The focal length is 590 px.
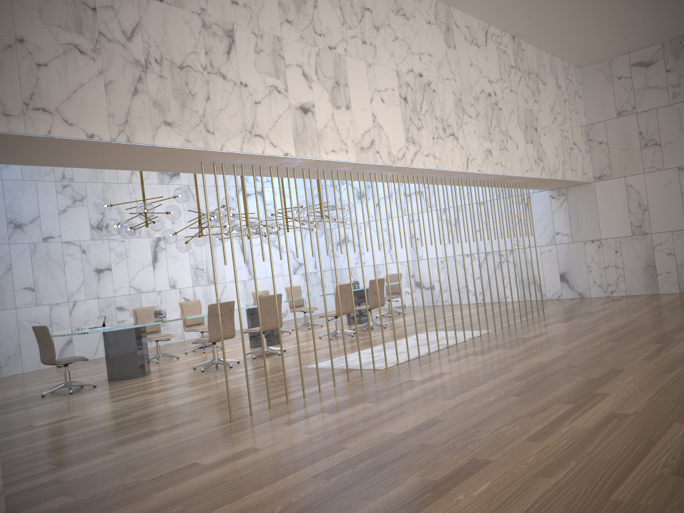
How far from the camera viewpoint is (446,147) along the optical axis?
27.4 feet

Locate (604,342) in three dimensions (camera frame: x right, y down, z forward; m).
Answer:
(3.28, 1.07, 7.39)

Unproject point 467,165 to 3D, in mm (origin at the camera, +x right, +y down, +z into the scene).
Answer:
(1863, -1339, 8767)

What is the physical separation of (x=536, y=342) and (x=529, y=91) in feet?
16.4

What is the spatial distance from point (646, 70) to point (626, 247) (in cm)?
362

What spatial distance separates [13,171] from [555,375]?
420 inches

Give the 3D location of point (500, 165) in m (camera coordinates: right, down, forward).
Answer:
(2.56, -1.46, 9.57)

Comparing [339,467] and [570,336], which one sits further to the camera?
[570,336]

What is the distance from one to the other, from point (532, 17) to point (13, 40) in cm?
811

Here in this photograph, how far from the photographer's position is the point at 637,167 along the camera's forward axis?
12250 mm

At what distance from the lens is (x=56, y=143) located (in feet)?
14.7

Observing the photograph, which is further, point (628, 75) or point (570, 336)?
point (628, 75)

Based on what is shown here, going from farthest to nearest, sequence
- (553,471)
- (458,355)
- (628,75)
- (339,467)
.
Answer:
(628,75), (458,355), (339,467), (553,471)

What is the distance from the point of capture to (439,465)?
374cm

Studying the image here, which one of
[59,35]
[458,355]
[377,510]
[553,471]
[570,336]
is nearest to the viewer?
[377,510]

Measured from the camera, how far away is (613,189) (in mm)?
12582

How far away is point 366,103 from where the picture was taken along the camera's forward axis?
279 inches

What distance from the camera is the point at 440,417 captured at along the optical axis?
4865 millimetres

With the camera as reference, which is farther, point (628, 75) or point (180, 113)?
point (628, 75)

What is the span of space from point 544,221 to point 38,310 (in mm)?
10986

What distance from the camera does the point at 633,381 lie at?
208 inches

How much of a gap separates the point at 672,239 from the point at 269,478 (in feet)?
35.7

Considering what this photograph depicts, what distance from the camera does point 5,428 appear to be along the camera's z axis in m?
6.45
